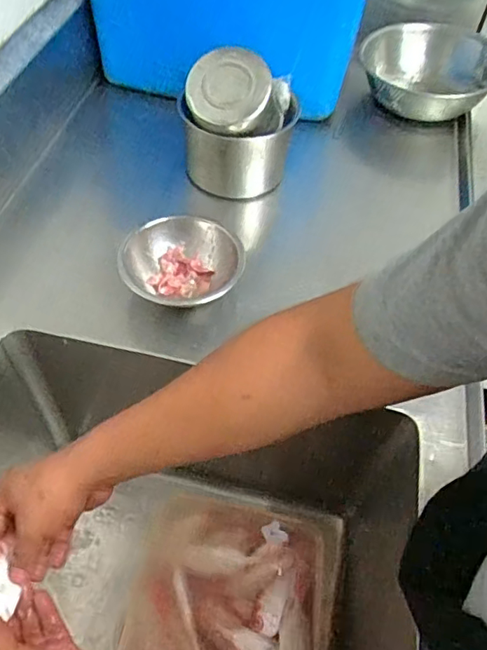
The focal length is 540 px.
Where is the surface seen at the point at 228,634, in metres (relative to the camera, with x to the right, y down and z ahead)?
(-0.020, 0.404, 0.713)

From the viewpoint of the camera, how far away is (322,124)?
0.95m

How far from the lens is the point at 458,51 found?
993 mm

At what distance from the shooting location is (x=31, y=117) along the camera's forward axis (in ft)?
2.62

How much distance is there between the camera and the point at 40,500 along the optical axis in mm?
447

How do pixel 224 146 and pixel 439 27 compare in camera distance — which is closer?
pixel 224 146

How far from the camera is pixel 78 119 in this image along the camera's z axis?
86.5 centimetres

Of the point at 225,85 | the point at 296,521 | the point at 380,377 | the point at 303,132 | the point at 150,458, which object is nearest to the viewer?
the point at 380,377

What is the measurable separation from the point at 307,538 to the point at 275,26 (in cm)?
102.5

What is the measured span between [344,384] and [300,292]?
15.65 inches

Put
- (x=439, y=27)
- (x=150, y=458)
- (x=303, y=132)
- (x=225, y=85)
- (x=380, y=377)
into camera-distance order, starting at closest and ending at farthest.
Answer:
(x=380, y=377)
(x=150, y=458)
(x=225, y=85)
(x=303, y=132)
(x=439, y=27)

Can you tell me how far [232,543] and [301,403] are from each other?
479mm

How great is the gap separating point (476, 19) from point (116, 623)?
4.075ft

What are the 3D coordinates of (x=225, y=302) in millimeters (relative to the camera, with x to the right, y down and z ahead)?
(-23, -30, 716)

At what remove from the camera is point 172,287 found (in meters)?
0.71

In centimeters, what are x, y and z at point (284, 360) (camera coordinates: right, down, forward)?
(3.0, 2.6, 40.2)

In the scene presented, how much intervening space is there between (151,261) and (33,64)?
0.35m

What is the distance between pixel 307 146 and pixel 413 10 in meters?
0.38

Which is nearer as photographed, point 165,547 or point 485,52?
point 165,547

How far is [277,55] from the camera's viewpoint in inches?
51.09

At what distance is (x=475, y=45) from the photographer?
0.99m

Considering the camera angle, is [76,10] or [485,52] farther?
[485,52]

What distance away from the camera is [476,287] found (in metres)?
0.29
